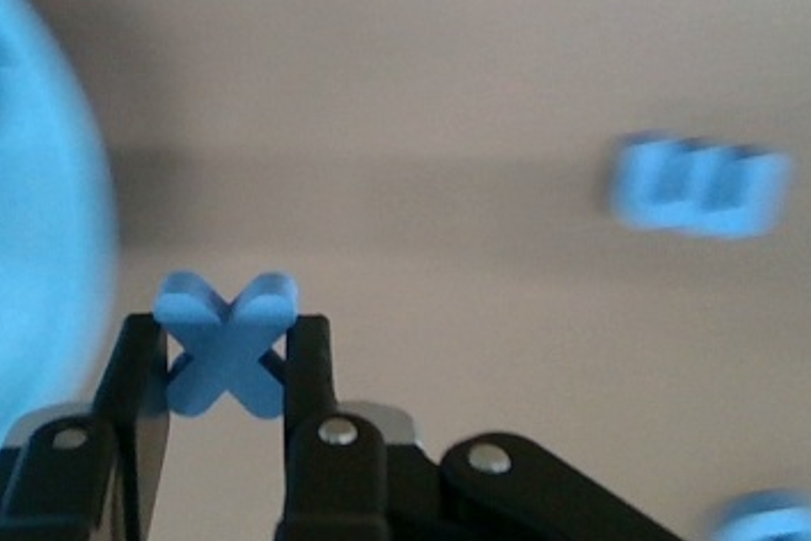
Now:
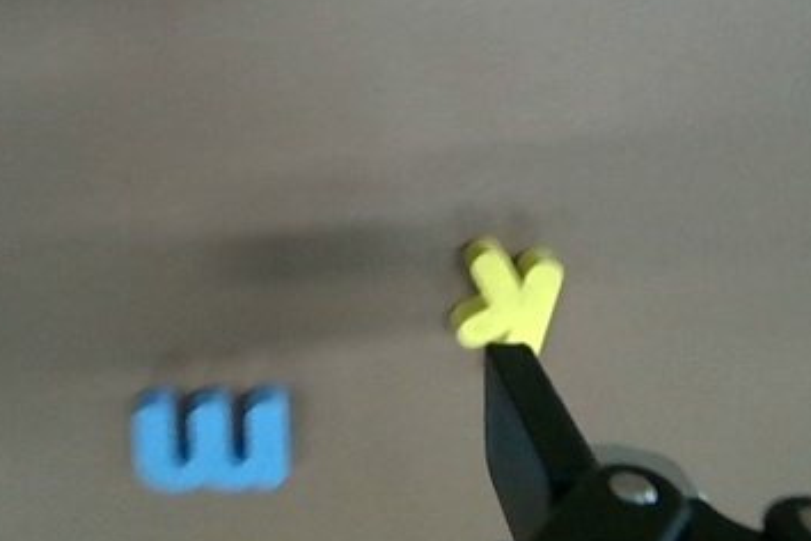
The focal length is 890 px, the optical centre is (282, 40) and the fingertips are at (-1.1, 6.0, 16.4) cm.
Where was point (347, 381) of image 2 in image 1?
out of view
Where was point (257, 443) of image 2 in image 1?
[750, 192]
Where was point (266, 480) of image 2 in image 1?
[738, 230]
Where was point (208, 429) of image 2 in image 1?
[701, 174]
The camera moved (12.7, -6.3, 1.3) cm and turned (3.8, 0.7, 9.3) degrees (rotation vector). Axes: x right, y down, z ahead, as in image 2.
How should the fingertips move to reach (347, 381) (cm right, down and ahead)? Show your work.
Match in image 1: out of view, so can't triangulate
Depth: about 22.0 cm
Right of the camera = (x - centre x) * depth / focal length = (347 - 282) * 22.0 / 890 = 1.6 cm
Down from the camera = (y - centre y) * depth / focal length = (381 - 40) * 22.0 / 890 = 8.4 cm
Offset = (right, down, depth) - fingertips = (1.6, 8.4, 22.0) - (-1.1, 6.0, 16.4) = (2.7, 2.4, 5.6) cm
Would the fingertips close on that exact spot? no
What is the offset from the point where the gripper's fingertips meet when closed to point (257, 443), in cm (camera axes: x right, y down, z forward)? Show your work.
Match in image 1: (750, 192)
Lens distortion: small
Corrected for the turn = (750, 192) rotated by (-3.8, -0.7, -9.3) degrees = (764, 174)
Disparity in x = 764 - 257 = 507 px
Pixels from centre = 764 - 282 = 482 px
Depth = (focal length * move right - pixels from centre * move ahead) / disparity = (890 * 12.7 - 482 * 1.3) / 507 = (11303 - 626.6) / 507 = 10676.4 / 507 = 21.1 cm
Right of the camera = (x - centre x) * depth / focal length = (257 - 282) * 21.1 / 890 = -0.6 cm
Down from the camera = (y - centre y) * depth / focal length = (443 - 40) * 21.1 / 890 = 9.6 cm
Offset = (right, down, depth) - fingertips = (-0.6, 9.6, 21.1) - (-1.1, 6.0, 16.4) = (0.5, 3.6, 4.7) cm
Would the fingertips close on that exact spot? no
